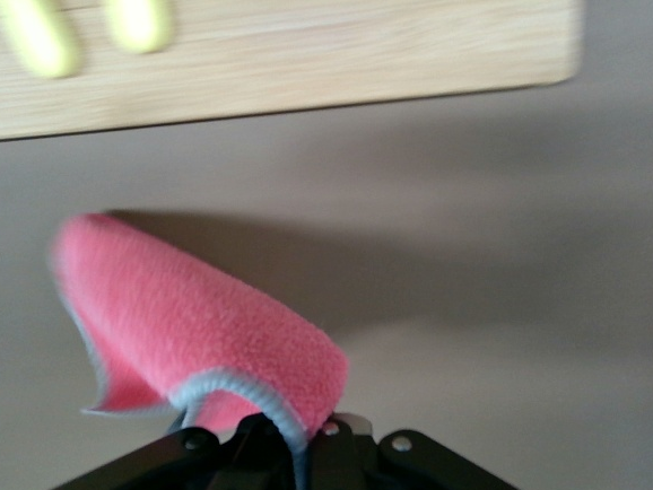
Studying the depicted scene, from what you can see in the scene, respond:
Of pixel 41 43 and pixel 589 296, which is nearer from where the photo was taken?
pixel 41 43

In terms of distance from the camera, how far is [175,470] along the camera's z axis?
0.334 feet

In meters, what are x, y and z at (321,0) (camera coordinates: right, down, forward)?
(-0.002, -0.114, 0.200)

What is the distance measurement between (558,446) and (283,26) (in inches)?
11.75

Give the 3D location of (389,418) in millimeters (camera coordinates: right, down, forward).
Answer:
(40, 111, 280)

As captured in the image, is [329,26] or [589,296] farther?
[589,296]

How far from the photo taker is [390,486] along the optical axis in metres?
0.11

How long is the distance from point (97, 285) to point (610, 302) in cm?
26.7

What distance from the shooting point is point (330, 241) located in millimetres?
244

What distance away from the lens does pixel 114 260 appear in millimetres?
200

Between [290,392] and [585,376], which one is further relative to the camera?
[585,376]

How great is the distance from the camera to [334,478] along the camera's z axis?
91 mm

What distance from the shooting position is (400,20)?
0.20 m

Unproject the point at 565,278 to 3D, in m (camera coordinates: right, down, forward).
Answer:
(0.134, 0.019, 0.239)

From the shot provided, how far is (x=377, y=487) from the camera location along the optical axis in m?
0.11

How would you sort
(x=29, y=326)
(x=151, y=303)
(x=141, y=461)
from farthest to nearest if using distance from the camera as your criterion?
(x=29, y=326), (x=151, y=303), (x=141, y=461)

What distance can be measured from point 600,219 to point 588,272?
3.1cm

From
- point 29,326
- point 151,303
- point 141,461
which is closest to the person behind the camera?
point 141,461

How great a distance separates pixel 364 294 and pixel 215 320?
0.12 meters

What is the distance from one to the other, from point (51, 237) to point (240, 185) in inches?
4.64

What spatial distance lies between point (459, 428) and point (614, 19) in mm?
243

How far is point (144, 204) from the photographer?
0.25 m

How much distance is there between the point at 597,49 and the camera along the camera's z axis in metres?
0.20
